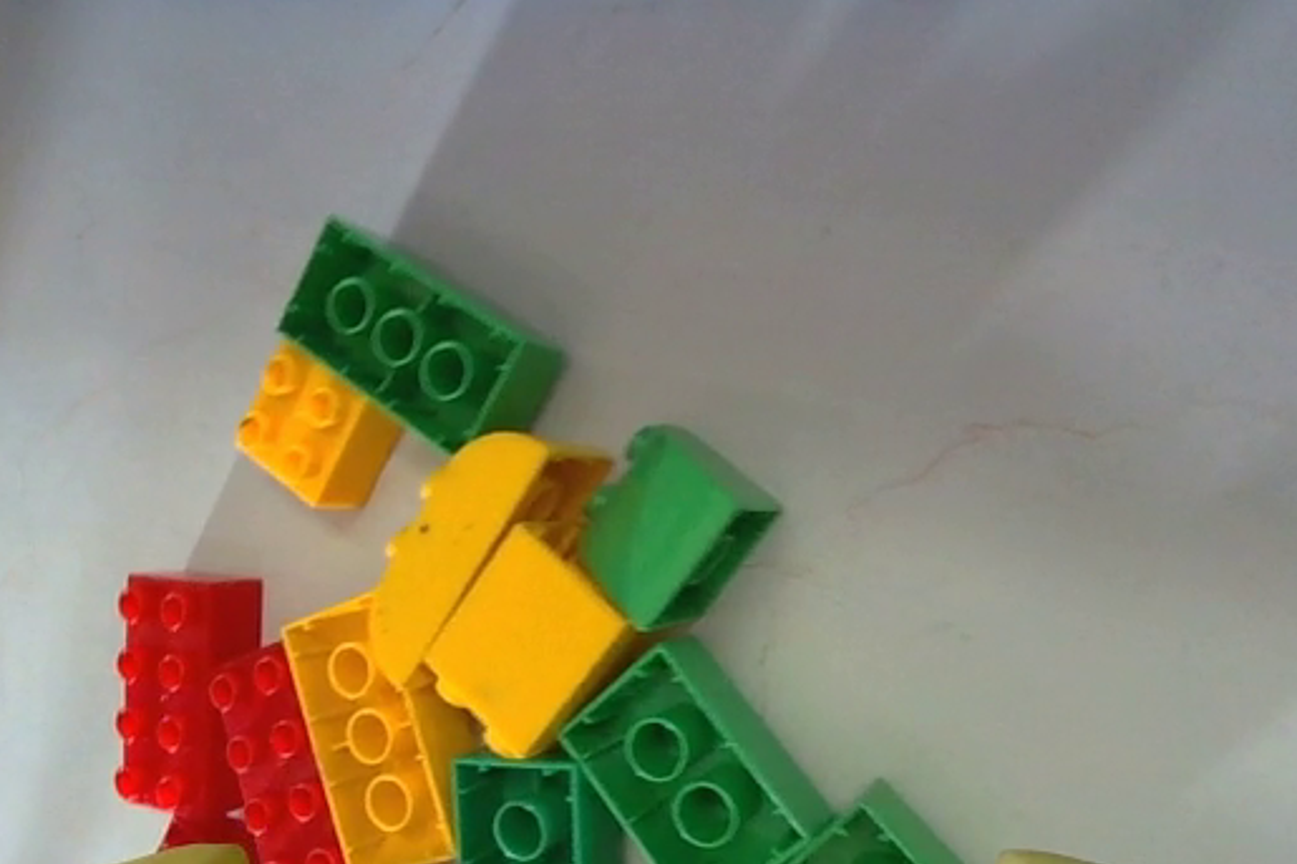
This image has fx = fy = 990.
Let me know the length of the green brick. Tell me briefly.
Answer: 67 mm, roughly.
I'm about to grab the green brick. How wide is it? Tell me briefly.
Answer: Somewhere near 32 mm.
